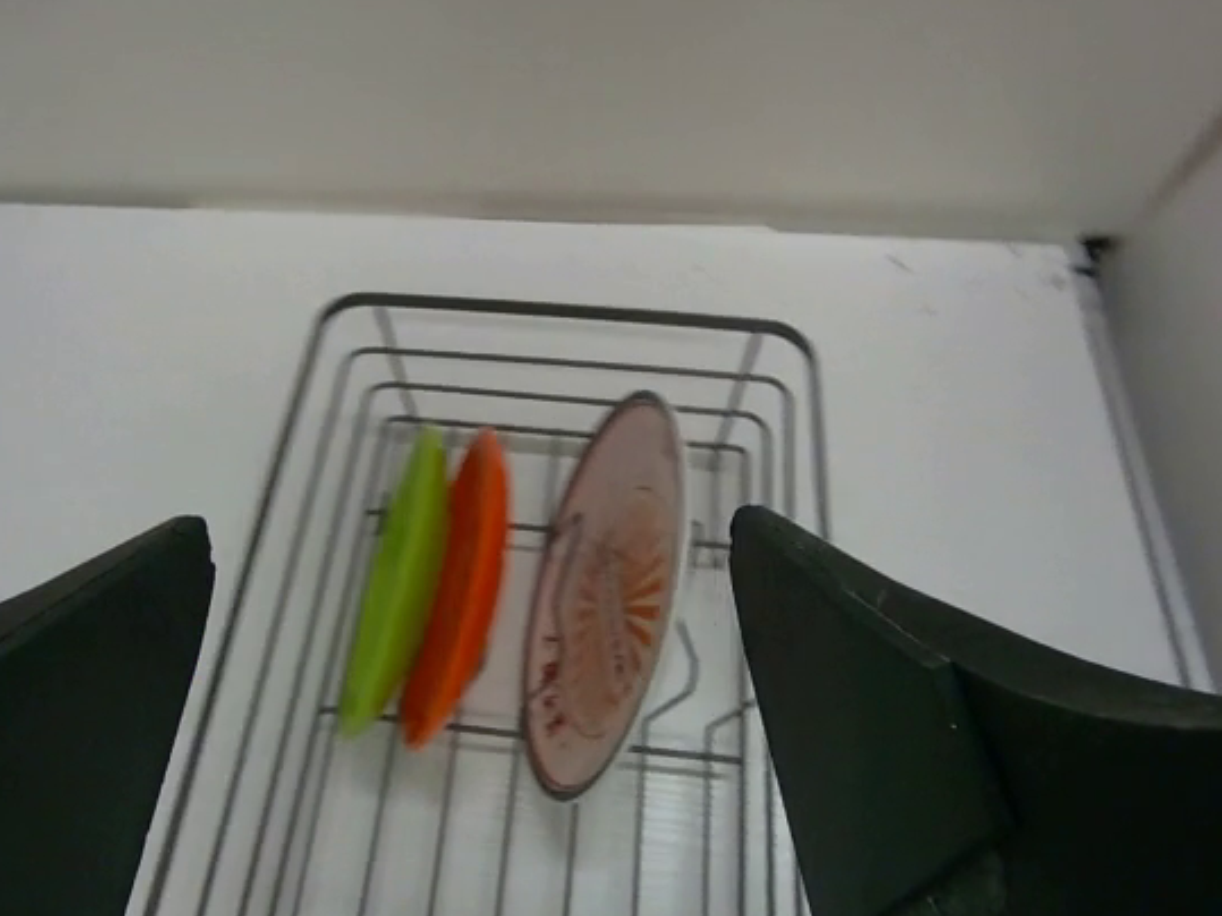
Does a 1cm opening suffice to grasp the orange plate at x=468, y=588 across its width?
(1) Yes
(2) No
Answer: 2
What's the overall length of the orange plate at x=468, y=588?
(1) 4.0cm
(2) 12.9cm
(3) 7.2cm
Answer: 2
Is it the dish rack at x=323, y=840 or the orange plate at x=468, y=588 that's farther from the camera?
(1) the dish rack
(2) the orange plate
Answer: 1
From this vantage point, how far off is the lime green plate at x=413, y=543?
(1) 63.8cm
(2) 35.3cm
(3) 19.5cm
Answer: 2
